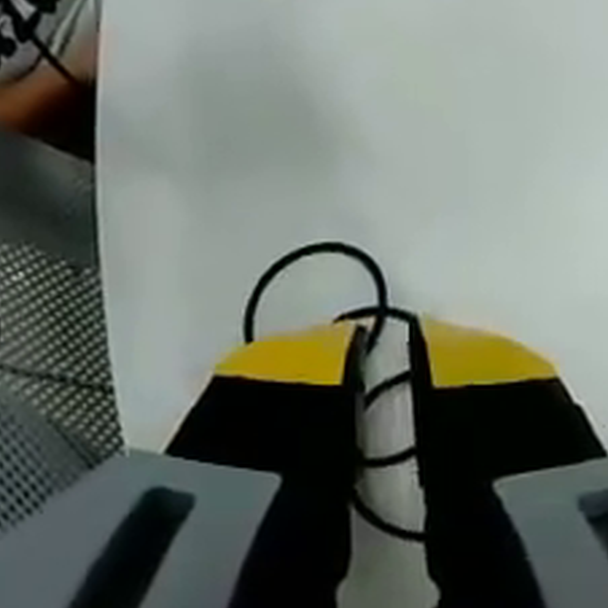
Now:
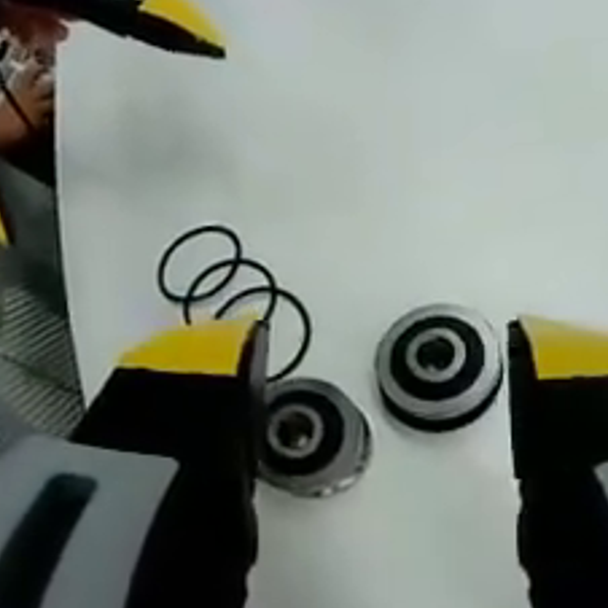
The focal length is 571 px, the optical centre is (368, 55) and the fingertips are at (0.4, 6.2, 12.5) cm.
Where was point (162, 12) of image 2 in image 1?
out of view
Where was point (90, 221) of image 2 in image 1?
[141, 216]
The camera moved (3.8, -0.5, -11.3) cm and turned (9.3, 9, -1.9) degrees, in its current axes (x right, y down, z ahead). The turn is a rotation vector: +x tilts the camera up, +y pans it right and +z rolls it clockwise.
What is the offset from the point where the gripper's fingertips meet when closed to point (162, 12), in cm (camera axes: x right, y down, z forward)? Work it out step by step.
Same point in image 1: out of view, so can't triangulate
Depth by eye ≈ 26.1 cm
Right of the camera ≈ -9.8 cm
Down from the camera ≈ -2.1 cm
Offset = (right, down, depth) − fingertips = (-9.8, -2.1, 26.1) − (0.4, 6.2, 12.5) = (-10.2, -8.3, 13.6) cm
If I closed now, would that point be between the fingertips? no
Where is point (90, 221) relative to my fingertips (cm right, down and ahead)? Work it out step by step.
Same point in image 1: (141, 216)
Lens distortion: too large to triangulate
Depth by eye ≈ 28.0 cm
Right of the camera ≈ -15.4 cm
Down from the camera ≈ 9.2 cm
Offset = (right, down, depth) − fingertips = (-15.4, 9.2, 28.0) − (0.4, 6.2, 12.5) = (-15.8, 3.0, 15.5) cm
If I closed now, would that point be between the fingertips? no
